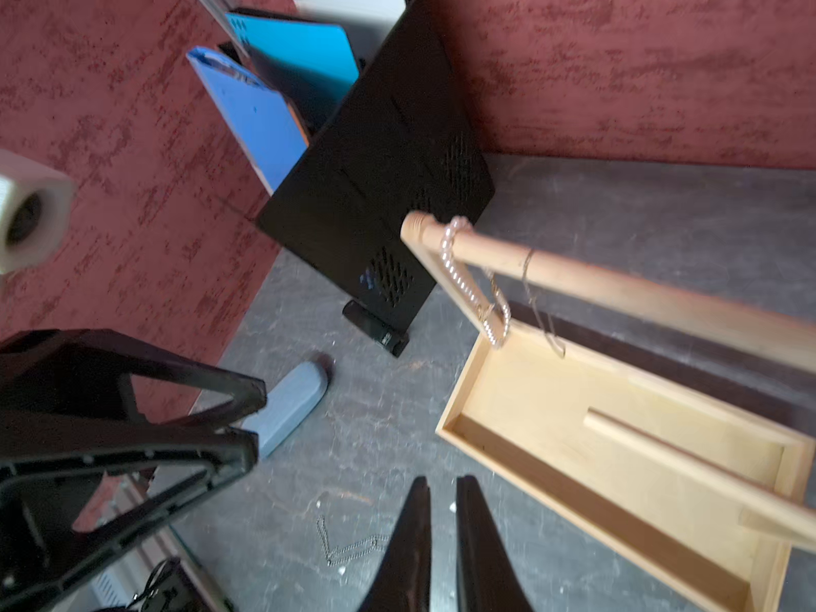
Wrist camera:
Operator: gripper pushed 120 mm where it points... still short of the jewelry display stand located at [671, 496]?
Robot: yes
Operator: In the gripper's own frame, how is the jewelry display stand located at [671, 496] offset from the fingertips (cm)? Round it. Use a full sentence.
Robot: It's 22 cm to the right, 21 cm down and 15 cm forward in the gripper's frame.
